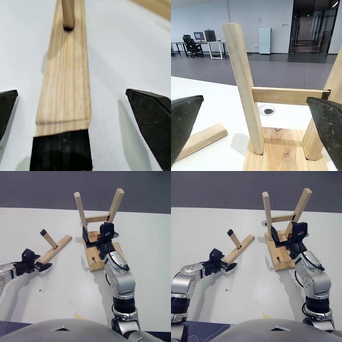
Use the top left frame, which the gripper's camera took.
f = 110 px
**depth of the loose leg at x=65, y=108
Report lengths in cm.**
6.8 cm

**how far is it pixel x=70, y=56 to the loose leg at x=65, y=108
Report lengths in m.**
0.047 m

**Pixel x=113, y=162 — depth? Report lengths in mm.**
84 mm

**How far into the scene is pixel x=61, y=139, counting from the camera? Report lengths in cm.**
6.3 cm

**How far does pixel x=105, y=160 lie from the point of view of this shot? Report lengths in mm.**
83 mm

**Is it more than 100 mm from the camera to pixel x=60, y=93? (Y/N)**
N

